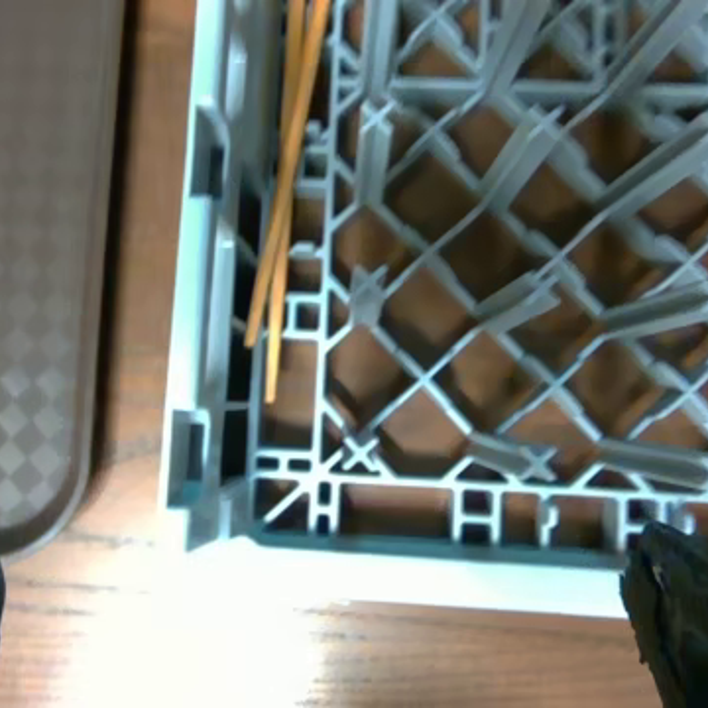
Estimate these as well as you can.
the thin wooden chopstick @ x=294, y=50 distance along gripper axis	0.241 m
EE-frame vertical error the thin wooden chopstick @ x=294, y=50	0.075 m up
gripper lateral delta to the thin wooden chopstick @ x=294, y=50	0.005 m left
